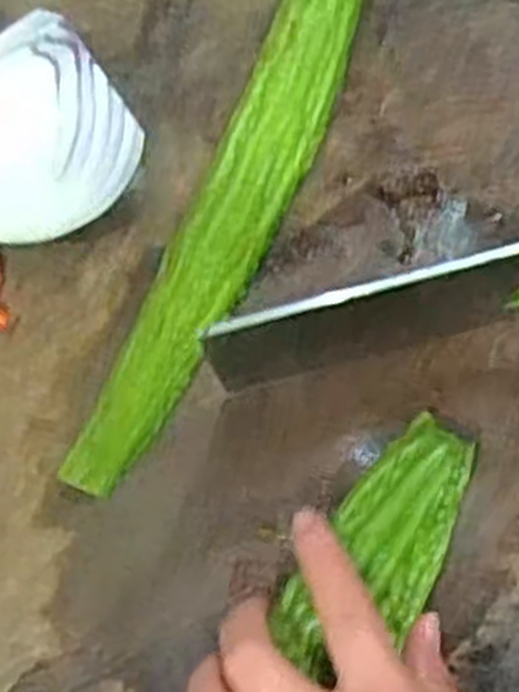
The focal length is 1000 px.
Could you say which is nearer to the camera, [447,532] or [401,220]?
[447,532]

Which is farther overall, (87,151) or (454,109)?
(454,109)

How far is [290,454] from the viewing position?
15.92 inches

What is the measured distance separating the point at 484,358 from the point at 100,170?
0.565 ft

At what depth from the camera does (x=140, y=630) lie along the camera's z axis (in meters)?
0.386

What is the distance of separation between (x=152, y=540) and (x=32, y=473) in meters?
0.056

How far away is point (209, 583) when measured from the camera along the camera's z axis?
1.279ft

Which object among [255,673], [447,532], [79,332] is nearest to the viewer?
[255,673]

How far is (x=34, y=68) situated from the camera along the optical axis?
1.292 ft

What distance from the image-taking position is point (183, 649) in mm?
382

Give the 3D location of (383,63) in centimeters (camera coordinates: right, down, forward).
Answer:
(5.6, -12.7, 45.9)

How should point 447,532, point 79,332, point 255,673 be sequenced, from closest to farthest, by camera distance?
point 255,673
point 447,532
point 79,332

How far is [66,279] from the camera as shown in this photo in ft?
1.426

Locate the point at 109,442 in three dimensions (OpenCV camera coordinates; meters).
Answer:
(-0.058, 0.038, 0.399)

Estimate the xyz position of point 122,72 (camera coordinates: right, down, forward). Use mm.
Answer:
(-60, -120, 458)

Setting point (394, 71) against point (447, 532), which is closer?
point (447, 532)

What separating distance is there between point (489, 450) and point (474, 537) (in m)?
0.036

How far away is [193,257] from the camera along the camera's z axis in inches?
16.22

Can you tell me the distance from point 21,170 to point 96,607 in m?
0.171

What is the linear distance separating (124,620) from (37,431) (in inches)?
3.32

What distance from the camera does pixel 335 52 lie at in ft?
1.450

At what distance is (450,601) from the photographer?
379mm

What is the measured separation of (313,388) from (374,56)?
0.521 ft
